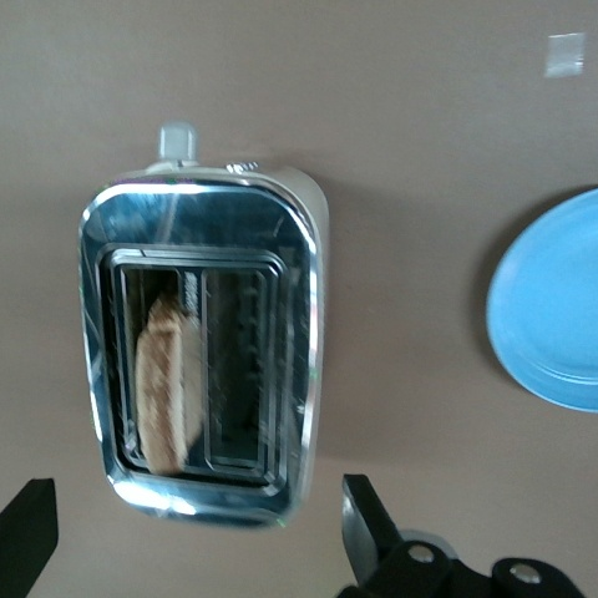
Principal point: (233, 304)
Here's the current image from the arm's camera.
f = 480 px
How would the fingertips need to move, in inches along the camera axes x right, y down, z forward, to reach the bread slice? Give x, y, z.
(-1.0, -1.6, 4.5)
